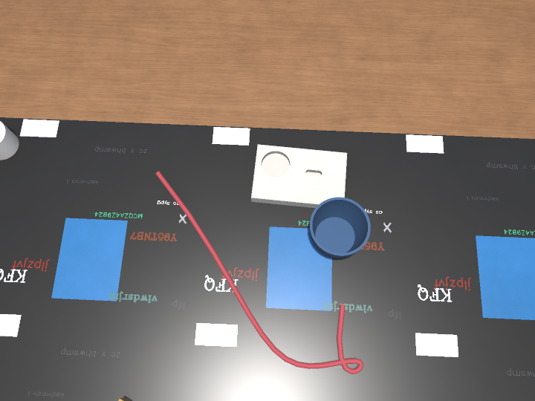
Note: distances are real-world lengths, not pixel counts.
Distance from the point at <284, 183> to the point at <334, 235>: 3 inches
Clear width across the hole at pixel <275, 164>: 1 inch
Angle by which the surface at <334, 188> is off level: 0 degrees
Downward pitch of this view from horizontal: 71 degrees
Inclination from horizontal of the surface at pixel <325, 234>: 0 degrees
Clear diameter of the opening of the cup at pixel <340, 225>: 2 inches
